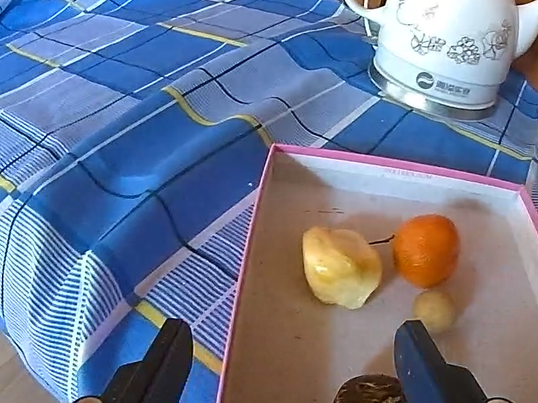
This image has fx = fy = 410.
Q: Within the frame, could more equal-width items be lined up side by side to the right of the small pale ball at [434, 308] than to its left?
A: no
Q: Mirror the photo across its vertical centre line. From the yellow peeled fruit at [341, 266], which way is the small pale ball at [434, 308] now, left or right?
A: left
